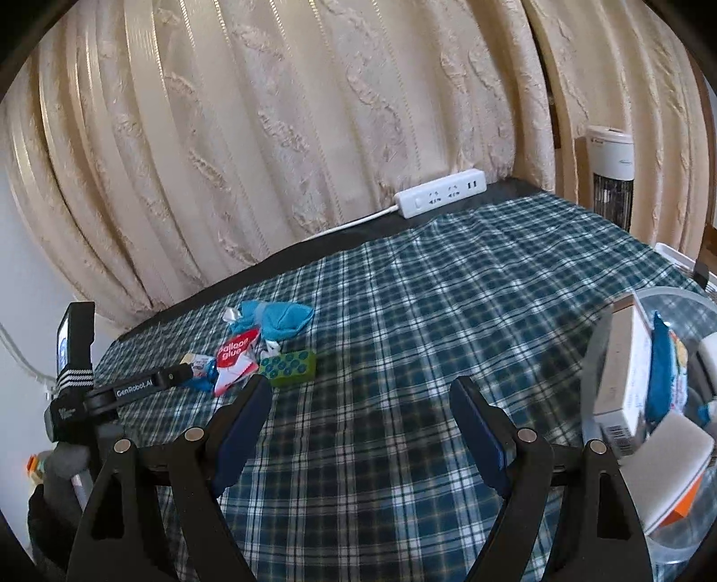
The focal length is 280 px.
**Question:** Judging by depth only, is the point at <498, 240> nearer to the viewer than the point at <252, 495>? Yes or no?
**Answer:** No

**Question:** 0.1 meters: is the point at <331, 474> farther than that from the camera? Yes or no?
**Answer:** Yes

**Question:** how far between the point at <561, 311> and the point at <437, 492>
(in m) Answer in a sentence.
**Answer:** Between the point at <561, 311> and the point at <437, 492>, the distance is 0.188 meters.

**Question:** As seen in the photo, which lies farther from the camera: the point at <258, 139> or the point at <561, 311>? Answer in a sentence.
**Answer:** In terms of distance to the camera, between the point at <258, 139> and the point at <561, 311> the larger belongs to the point at <258, 139>.

**Question:** How much distance separates the camera from the point at <213, 143>? (in m) Answer in a sentence.
**Answer:** In camera coordinates, the point at <213, 143> has a depth of 0.377 meters.

